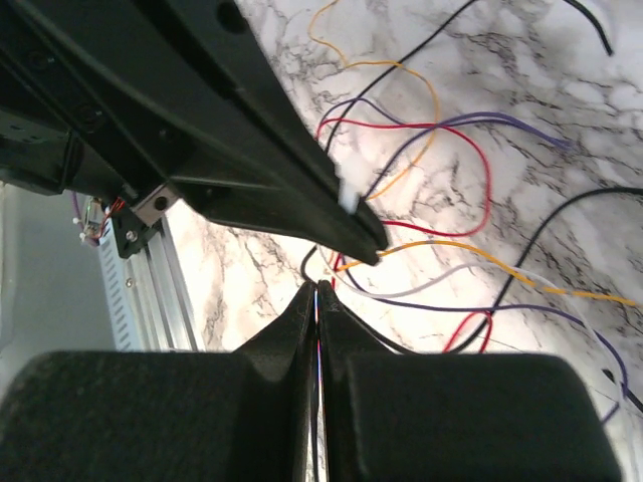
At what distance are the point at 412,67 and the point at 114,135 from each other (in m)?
0.21

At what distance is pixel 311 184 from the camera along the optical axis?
0.11m

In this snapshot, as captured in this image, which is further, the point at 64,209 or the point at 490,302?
the point at 64,209

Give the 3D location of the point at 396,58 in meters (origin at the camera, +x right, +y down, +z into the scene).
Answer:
(0.053, -0.134, 0.284)

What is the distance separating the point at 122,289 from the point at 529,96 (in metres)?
0.42

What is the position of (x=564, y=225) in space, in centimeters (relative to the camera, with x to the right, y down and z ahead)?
(12.6, -0.9, 20.4)

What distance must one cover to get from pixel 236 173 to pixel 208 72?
3.1cm

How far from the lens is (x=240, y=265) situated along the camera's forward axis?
0.33 meters

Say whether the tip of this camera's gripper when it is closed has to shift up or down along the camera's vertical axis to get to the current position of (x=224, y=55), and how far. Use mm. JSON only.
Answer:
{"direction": "up", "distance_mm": 70}

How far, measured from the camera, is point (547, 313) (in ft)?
0.66

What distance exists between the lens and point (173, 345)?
1.198ft

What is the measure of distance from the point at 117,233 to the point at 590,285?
0.44 metres

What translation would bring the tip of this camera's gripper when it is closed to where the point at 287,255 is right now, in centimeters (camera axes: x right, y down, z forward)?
(-2.2, -0.8, 15.6)

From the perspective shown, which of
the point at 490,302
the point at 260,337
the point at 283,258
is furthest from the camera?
the point at 283,258

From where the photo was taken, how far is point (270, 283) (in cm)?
30.9

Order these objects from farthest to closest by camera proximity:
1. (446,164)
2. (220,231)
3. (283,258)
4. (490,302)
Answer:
(220,231) > (283,258) > (446,164) > (490,302)

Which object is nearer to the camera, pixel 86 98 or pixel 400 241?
pixel 86 98

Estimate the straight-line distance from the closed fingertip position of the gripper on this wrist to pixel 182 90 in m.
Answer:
0.08

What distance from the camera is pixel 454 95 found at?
0.831ft

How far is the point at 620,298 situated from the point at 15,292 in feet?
2.45

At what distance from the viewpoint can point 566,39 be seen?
0.22 metres

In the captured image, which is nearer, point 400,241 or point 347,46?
point 400,241

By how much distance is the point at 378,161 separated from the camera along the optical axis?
27.6 cm

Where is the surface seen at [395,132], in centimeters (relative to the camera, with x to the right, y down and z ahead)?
(5.0, -7.7, 27.3)

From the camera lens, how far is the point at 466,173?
0.785ft

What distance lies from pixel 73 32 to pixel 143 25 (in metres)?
0.02

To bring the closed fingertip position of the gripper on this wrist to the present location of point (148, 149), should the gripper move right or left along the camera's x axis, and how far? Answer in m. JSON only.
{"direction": "left", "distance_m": 0.053}
